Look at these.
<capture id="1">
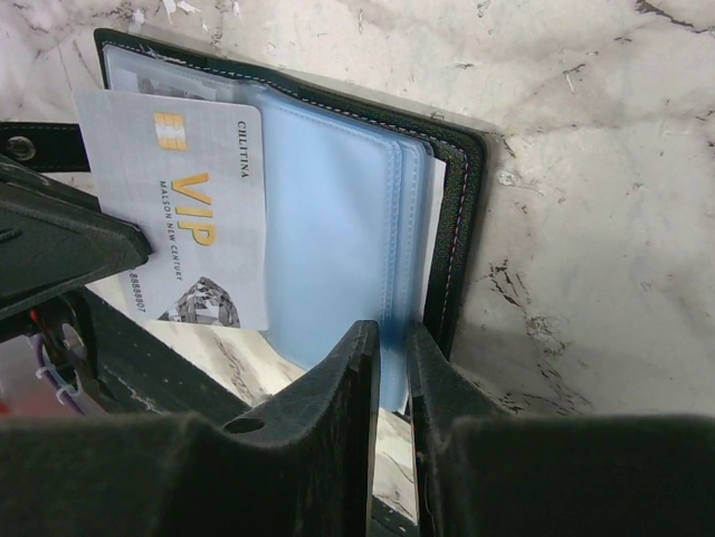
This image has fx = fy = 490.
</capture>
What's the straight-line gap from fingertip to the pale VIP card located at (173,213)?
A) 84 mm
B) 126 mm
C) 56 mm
A
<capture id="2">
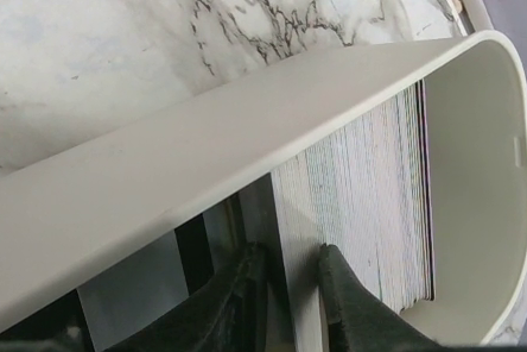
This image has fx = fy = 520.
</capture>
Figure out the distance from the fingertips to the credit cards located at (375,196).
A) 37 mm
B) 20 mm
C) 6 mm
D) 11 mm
A
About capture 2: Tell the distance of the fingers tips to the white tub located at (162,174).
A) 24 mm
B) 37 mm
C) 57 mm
C
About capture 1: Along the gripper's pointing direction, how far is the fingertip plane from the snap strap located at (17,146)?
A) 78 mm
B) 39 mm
A
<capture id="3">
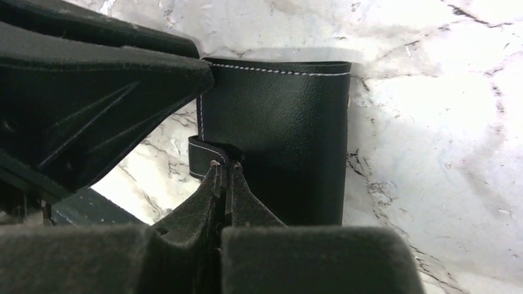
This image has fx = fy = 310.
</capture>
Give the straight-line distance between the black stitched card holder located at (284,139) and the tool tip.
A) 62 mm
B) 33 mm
B
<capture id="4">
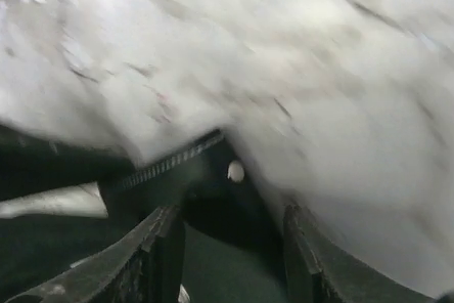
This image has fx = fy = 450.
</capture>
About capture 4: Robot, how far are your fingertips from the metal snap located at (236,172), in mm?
14 mm
